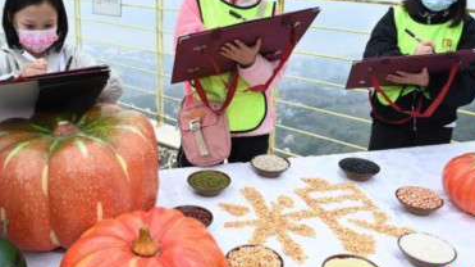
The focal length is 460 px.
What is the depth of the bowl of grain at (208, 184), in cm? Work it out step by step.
Edges: (187, 181), (230, 183)
True size ≈ 13.2 cm
Size in the image = √((230 - 187)² + (183 - 181)²) = 43 px
Distance = focal length × true size / size in the image = 460 × 13.2 / 43 = 141.2 cm
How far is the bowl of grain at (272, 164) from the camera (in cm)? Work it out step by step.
Edges: (250, 164), (290, 164)
True size ≈ 13.1 cm
Size in the image = 290 - 250 = 40 px
Distance = focal length × true size / size in the image = 460 × 13.1 / 40 = 150.7 cm
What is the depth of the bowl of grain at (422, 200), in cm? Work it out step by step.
Edges: (395, 194), (443, 203)
True size ≈ 14.1 cm
Size in the image = √((443 - 395)² + (203 - 194)²) = 49 px
Distance = focal length × true size / size in the image = 460 × 14.1 / 49 = 132.4 cm
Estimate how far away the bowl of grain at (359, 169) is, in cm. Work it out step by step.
Edges: (338, 164), (380, 170)
True size ≈ 13.9 cm
Size in the image = √((380 - 338)² + (170 - 164)²) = 42 px
Distance = focal length × true size / size in the image = 460 × 13.9 / 42 = 152.2 cm
